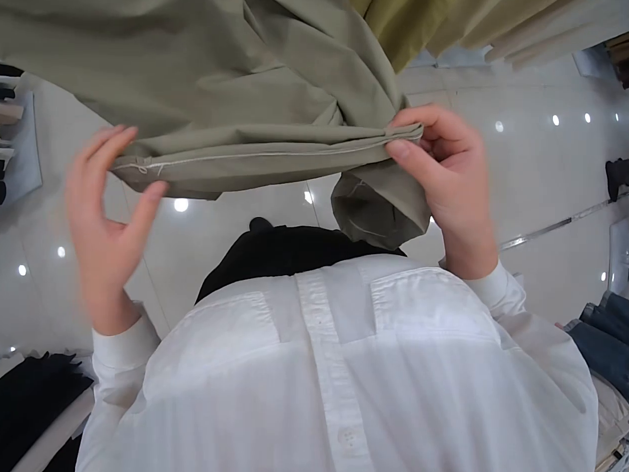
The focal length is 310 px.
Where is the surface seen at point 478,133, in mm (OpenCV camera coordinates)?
(122, -75, 193)

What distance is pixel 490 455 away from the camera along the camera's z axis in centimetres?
11.9

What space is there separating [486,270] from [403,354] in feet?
0.494

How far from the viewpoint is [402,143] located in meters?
0.187

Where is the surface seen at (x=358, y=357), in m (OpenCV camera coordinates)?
(0.028, 0.073, 0.176)

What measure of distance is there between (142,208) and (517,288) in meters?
0.389

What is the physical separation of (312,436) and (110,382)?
24.5 centimetres

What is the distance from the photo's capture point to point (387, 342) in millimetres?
174

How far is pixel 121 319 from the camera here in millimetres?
226

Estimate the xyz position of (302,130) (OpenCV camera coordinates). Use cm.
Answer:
(-0.6, -6.8, 19.0)

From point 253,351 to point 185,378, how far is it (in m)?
0.048

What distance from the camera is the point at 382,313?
0.597ft

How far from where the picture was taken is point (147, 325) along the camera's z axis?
28.2cm

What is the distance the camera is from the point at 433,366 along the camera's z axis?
0.160 meters

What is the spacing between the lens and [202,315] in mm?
192

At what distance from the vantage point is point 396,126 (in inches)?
7.16
